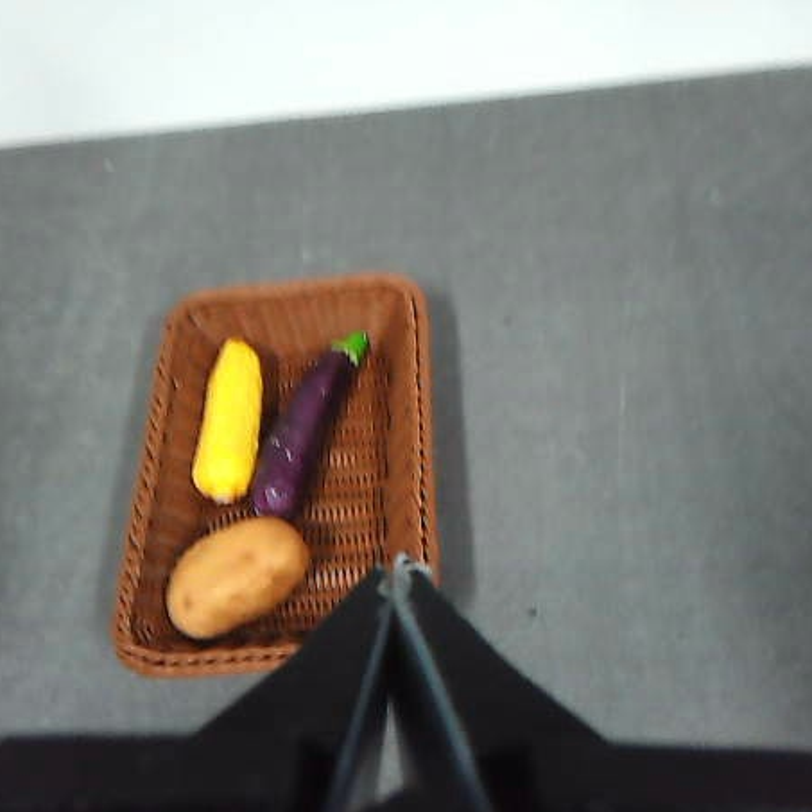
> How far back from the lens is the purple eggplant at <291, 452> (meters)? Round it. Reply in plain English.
The estimated depth of the purple eggplant at <291, 452> from the camera is 0.53m.
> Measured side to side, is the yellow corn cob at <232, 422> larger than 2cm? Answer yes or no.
Yes.
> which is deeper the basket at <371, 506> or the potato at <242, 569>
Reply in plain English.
Of the basket at <371, 506> and the potato at <242, 569>, the more remote from the camera is the basket.
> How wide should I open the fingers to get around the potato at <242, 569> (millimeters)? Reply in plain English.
A gripper closing on the potato at <242, 569> needs an opening of about 55mm.
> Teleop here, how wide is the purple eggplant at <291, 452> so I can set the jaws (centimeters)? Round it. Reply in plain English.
To fit around the purple eggplant at <291, 452>, the fingers should spread 3cm.
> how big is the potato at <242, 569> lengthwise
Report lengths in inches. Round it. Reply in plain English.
A ruler laid along the potato at <242, 569> would read about 3in.
